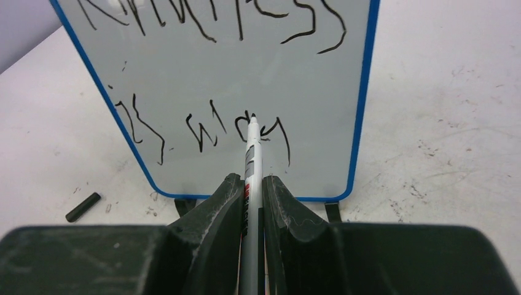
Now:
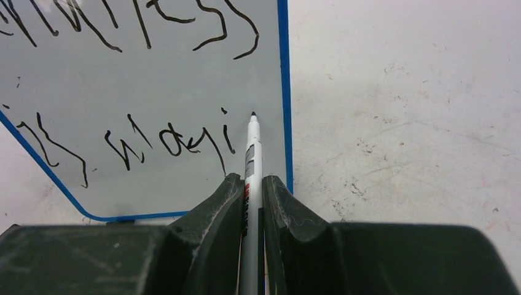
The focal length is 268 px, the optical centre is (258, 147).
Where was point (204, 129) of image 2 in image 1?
[278, 118]
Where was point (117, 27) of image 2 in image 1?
[216, 20]
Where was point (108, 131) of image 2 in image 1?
[190, 114]
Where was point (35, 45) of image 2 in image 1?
[144, 34]
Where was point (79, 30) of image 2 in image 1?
[183, 22]
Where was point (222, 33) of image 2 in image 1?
[311, 28]
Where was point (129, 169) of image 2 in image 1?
[201, 151]
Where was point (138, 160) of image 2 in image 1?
[211, 143]
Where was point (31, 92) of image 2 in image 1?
[132, 75]
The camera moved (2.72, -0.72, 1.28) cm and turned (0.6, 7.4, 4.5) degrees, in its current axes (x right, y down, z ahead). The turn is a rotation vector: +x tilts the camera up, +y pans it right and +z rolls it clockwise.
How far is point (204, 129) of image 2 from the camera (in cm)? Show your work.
Same point in image 1: (278, 118)
Lens distortion: small
With the camera's turn undone = (278, 118) rotated by (-0.6, -7.4, -4.5) degrees = (241, 121)
Shift in x = 241 - 204 = 37 px
Pixels from centre = 241 - 258 = -17 px
Depth = (focal length · move right - pixels from centre · move ahead) / shift = (268 · 2.72 - (-17) · 1.28) / 37 = (728.96 - (-21.76)) / 37 = 750.72 / 37 = 20.3 cm
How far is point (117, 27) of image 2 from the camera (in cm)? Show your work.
Same point in image 1: (216, 20)
Lens distortion: small
With the camera's turn undone = (216, 20) rotated by (-0.6, -7.4, -4.5) degrees = (170, 25)
Shift in x = 170 - 117 = 53 px
Pixels from centre = 170 - 258 = -88 px
Depth = (focal length · move right - pixels from centre · move ahead) / shift = (268 · 2.72 - (-88) · 1.28) / 53 = (728.96 - (-112.64)) / 53 = 841.6 / 53 = 15.9 cm
